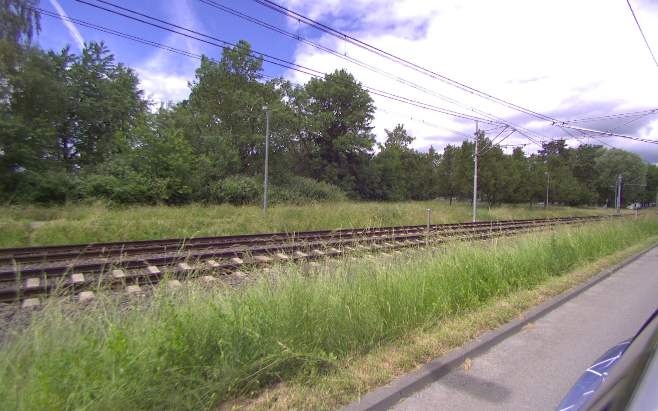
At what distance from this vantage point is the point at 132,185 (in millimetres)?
18942

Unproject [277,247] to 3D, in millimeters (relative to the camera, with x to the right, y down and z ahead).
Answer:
(-1318, 1234, 9573)

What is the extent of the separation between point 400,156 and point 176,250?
50.0 metres

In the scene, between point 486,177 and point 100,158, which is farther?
point 486,177

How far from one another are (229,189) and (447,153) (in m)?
40.8

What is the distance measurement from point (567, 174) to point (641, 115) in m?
48.6

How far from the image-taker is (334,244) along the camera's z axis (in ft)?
36.0

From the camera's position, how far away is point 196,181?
951 inches

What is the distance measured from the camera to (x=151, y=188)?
832 inches

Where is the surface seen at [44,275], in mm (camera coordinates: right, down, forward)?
(-5189, 1320, 6295)

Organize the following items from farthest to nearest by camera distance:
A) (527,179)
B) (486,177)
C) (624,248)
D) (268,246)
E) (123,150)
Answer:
(527,179)
(486,177)
(123,150)
(624,248)
(268,246)

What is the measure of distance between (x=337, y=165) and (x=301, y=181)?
34.3 feet

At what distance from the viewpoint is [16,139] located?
61.8ft

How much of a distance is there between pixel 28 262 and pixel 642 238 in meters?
21.3

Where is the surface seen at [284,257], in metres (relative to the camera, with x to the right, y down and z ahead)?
(-1.08, 1.44, 9.07)

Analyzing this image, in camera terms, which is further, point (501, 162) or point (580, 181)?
point (580, 181)

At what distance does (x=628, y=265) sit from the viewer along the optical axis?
880 cm

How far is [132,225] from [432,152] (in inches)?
2278

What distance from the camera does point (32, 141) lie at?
18.7 meters

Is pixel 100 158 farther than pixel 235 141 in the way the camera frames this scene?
No

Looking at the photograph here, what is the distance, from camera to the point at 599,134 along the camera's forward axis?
73.4ft

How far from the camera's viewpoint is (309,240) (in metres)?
12.6

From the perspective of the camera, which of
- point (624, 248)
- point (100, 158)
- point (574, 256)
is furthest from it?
point (100, 158)
